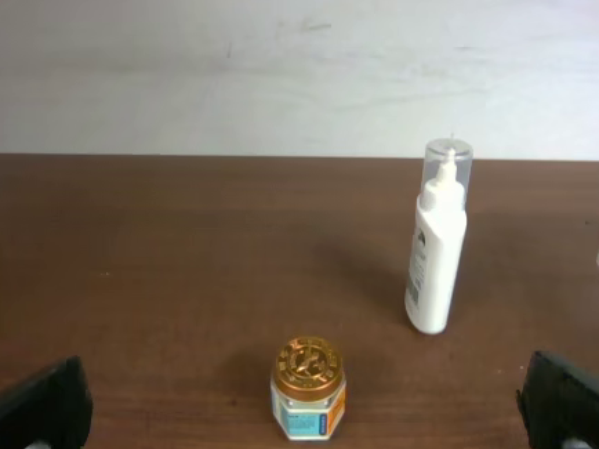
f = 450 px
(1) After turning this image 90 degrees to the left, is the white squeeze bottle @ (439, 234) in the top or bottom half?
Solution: Top.
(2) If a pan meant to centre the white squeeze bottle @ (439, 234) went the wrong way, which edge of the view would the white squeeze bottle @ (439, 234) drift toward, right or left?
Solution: Right.
